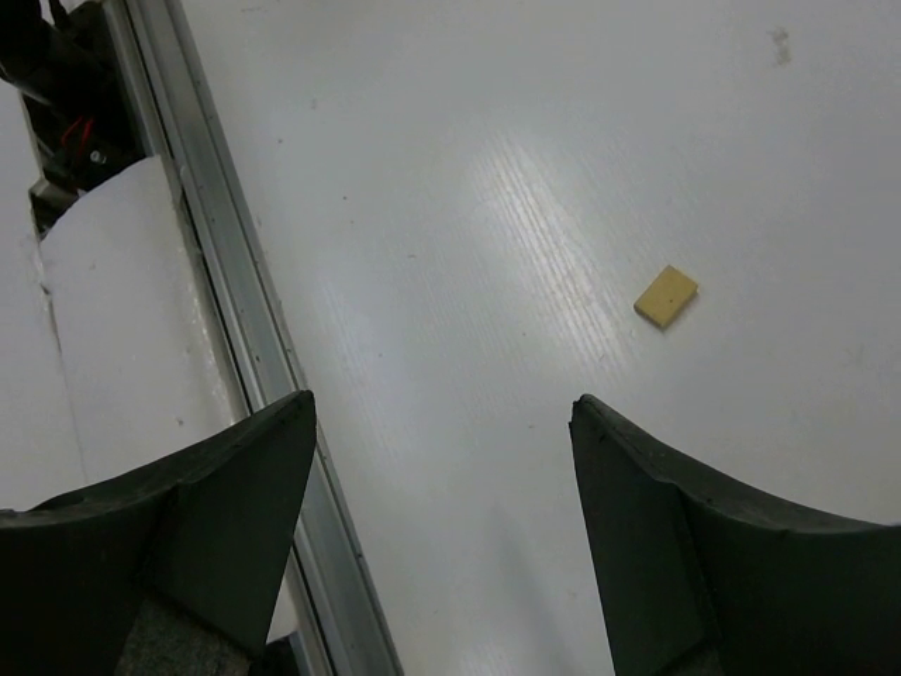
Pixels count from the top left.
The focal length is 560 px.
**distance camera the small tan block
Give it in m.**
0.329

**lateral offset of the small tan block from the gripper fingers? Give it in m. Positive means left.**
-0.129

